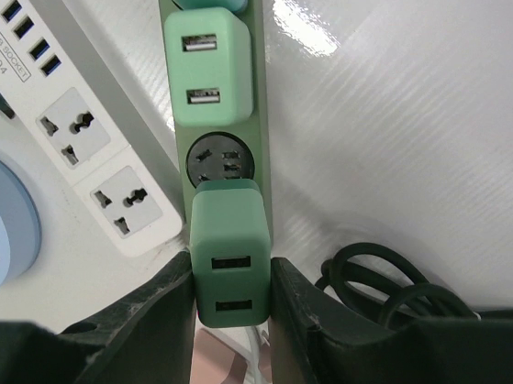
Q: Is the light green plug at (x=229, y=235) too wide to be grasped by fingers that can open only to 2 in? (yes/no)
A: No
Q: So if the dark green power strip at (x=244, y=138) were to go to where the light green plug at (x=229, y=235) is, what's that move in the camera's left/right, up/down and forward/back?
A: Left 0.2 in / down 1.7 in / back 2.7 in
